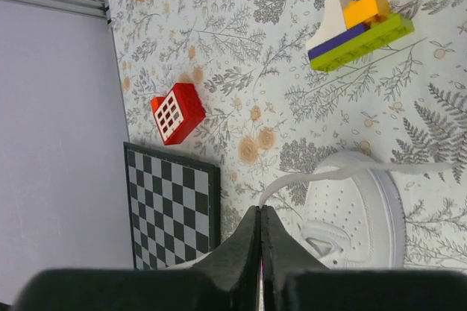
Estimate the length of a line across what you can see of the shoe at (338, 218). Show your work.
True size ≈ 9.7 cm
Endpoints: (304, 218), (403, 218)
Apparent size = 403 - 304 = 99 px
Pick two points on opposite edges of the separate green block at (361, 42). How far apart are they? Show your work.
True size ≈ 9.6 cm
Endpoints: (312, 67), (408, 19)
Apparent size = √((408 - 312)² + (67 - 19)²) = 107 px
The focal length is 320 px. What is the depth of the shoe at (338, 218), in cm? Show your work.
Distance = focal length × true size / apparent size = 320 × 9.7 / 99 = 31.4 cm
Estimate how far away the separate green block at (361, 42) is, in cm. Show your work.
Distance = focal length × true size / apparent size = 320 × 9.6 / 107 = 28.7 cm
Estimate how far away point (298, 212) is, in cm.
42.0
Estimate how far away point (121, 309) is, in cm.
3.2
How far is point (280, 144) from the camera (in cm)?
42.1
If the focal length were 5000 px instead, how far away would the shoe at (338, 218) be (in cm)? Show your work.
Distance = focal length × true size / apparent size = 5000 × 9.7 / 99 = 489.9 cm
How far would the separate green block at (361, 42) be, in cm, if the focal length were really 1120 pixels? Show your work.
Distance = focal length × true size / apparent size = 1120 × 9.6 / 107 = 100.5 cm
